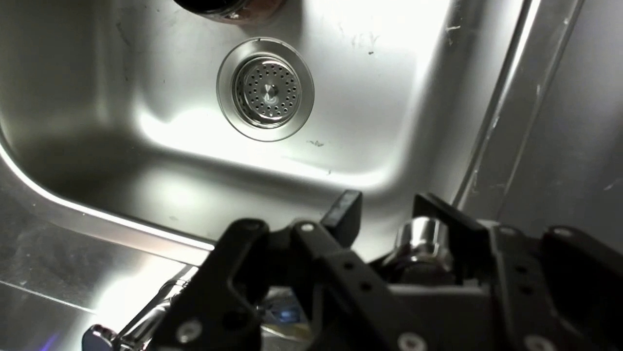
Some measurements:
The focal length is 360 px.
[request] What's the range from the camera to the spot at column 524, row 89?
[reply] 22.8 cm.
[request] Depth-wise, which is further back, the spot at column 355, row 203 or the spot at column 375, row 135?
[reply] The spot at column 375, row 135.
[request] Need depth of the spot at column 248, row 23 from the camera.
[reply] 38.6 cm.
[request] The spot at column 73, row 70 nearer to the lens than the spot at column 466, row 301?
[reply] No.
[request] Distance of the spot at column 386, row 116 from the lens?
[reply] 41.3 cm.
[request] Could you tell me how far apart the spot at column 248, row 23 and the spot at column 355, row 203 really are?
[reply] 30.4 cm.
